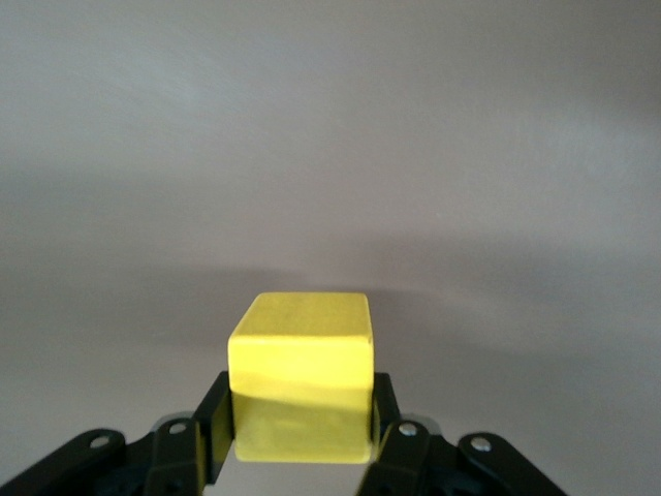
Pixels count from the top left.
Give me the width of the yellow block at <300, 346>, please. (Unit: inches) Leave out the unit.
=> 2.0
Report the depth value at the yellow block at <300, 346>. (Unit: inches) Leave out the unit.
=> 5.4
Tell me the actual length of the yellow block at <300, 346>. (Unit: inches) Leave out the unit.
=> 2.8
